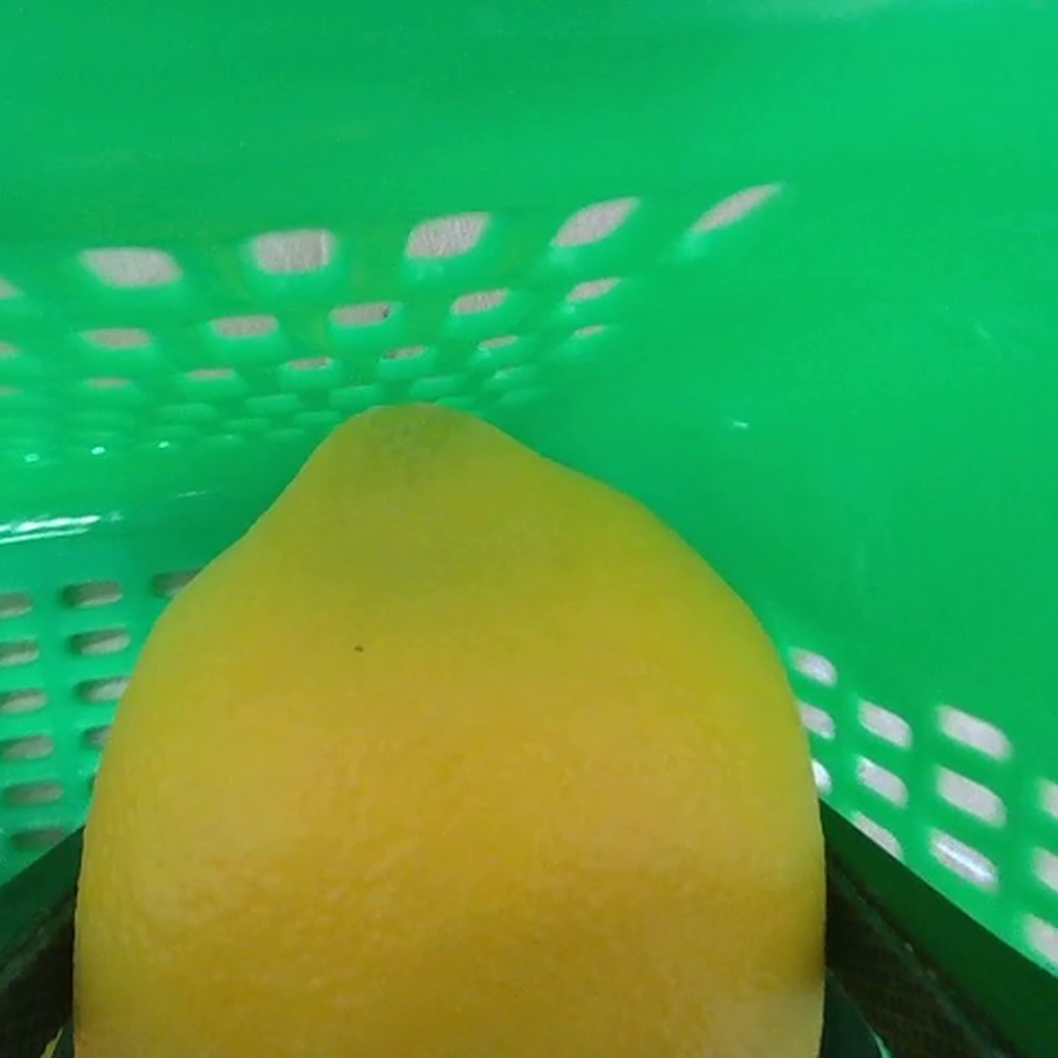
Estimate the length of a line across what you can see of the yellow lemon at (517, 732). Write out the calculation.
Actual size ≈ 6.2 cm
Edge pixels: (113, 732), (803, 732)
Apparent size = 803 − 113 = 690 px
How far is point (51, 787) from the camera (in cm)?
12.0
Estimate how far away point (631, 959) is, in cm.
6.6
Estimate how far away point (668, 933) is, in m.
0.066
